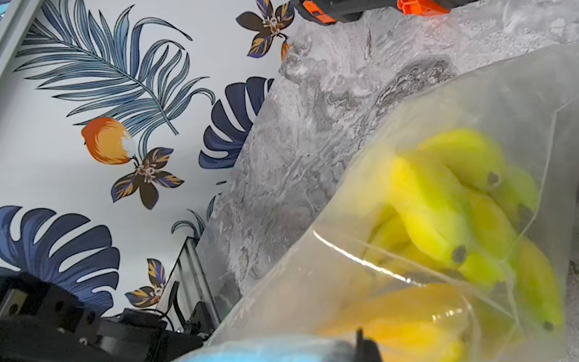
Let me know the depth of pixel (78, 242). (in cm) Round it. 84 cm
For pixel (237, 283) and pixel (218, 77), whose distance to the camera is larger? Pixel (218, 77)
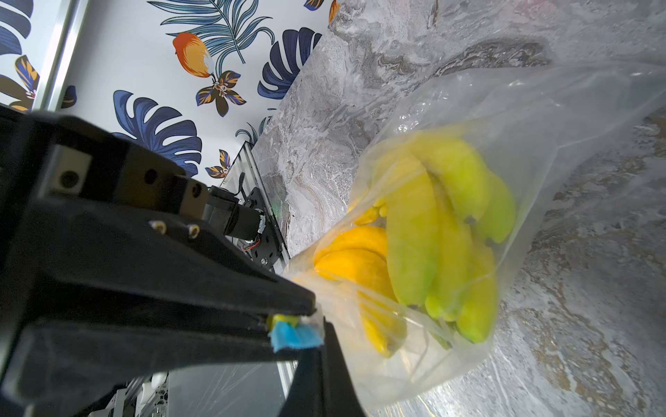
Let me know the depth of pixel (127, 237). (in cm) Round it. 7 cm
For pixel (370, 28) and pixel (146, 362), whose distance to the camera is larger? Pixel (370, 28)
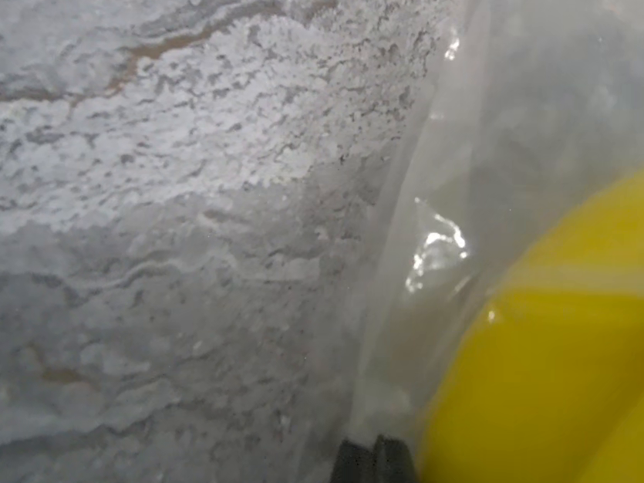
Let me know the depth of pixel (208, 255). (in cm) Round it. 11 cm
